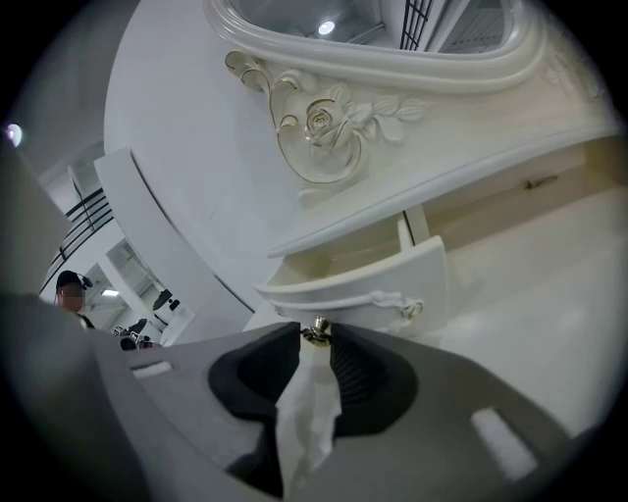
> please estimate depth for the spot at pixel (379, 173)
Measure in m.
0.187 metres
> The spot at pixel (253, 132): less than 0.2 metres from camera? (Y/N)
N
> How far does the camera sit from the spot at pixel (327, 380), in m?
0.121 metres
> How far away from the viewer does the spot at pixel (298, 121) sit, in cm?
17.7 centimetres
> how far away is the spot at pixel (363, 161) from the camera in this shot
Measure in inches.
7.2 inches
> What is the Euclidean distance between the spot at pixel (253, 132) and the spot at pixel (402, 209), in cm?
31.8 centimetres
